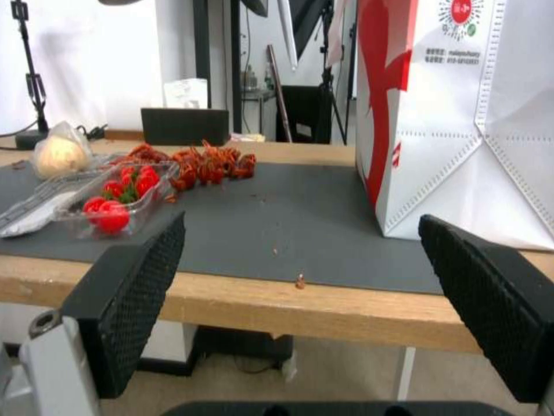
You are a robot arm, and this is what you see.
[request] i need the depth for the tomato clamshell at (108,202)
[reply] 0.343 m.
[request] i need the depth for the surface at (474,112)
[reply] 0.303 m.
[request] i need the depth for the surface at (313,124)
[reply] 2.761 m.
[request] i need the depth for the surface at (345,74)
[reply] 2.602 m.
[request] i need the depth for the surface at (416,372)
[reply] 1.177 m.
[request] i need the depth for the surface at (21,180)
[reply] 0.525 m.
